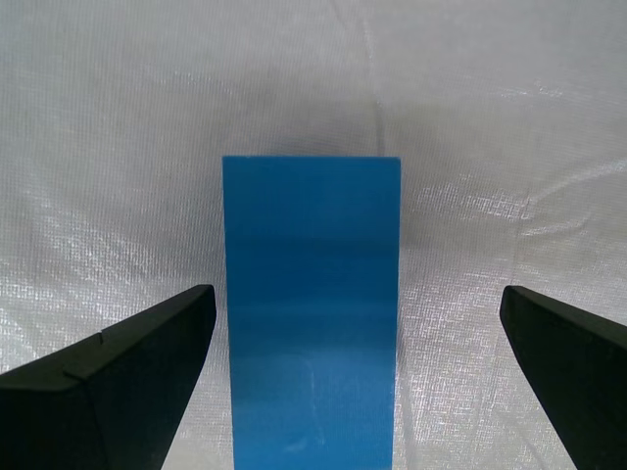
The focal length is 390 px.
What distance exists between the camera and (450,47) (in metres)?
0.121

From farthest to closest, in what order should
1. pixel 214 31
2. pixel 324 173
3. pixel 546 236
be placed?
1. pixel 546 236
2. pixel 214 31
3. pixel 324 173

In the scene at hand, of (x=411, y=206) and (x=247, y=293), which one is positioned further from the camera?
(x=411, y=206)

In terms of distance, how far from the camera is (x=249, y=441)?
91 millimetres

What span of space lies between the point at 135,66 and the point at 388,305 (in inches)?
3.86

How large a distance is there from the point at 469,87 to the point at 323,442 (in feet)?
0.372

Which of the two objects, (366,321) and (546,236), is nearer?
(366,321)

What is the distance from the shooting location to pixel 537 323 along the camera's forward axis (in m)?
0.089

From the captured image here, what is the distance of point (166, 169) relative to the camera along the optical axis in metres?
0.116

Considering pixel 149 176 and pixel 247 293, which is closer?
pixel 247 293

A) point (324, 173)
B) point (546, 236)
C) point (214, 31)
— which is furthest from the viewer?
point (546, 236)

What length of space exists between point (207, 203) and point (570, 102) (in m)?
0.125

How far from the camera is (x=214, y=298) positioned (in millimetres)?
107

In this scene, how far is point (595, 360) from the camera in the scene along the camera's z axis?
0.073 m

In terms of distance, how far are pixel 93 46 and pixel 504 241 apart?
0.142 metres

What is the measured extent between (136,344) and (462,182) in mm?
107

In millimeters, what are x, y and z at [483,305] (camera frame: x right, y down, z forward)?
(58, 24, 136)

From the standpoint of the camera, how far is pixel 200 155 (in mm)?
117

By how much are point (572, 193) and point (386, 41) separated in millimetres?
83

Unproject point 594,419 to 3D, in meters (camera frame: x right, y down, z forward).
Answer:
(0.053, 0.036, 0.074)

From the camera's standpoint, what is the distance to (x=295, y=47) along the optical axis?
11.5 cm

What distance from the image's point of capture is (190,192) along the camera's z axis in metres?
0.118

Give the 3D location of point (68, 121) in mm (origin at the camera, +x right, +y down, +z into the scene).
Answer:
(-74, -34, 111)
